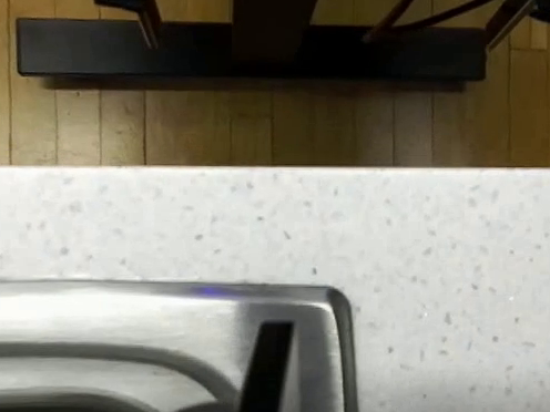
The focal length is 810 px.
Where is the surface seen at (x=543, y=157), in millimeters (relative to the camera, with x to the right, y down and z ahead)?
(402, -73, 1179)

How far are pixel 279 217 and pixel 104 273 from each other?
63mm

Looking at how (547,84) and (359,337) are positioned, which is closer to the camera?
(359,337)

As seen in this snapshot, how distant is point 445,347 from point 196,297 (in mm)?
92

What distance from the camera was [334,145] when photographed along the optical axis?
1.168 m

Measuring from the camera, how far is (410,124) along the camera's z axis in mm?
1173

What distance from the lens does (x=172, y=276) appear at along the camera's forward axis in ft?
0.942

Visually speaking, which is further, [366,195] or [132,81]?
[132,81]

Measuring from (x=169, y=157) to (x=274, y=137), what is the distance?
14.9 cm

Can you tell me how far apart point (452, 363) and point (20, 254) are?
157mm

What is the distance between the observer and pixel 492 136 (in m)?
1.177

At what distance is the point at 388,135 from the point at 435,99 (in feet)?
0.289

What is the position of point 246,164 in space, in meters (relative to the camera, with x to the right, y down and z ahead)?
(-0.038, -0.058, 1.163)

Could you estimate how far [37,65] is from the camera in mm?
1083

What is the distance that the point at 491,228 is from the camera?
0.964ft

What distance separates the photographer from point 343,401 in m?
0.286

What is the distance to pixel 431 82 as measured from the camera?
111.1 cm

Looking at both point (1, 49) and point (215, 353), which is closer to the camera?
point (215, 353)

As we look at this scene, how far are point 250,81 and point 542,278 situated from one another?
85.0 cm

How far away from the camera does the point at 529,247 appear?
0.294 m

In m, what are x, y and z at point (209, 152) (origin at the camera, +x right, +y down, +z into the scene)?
(-0.090, -0.074, 1.161)
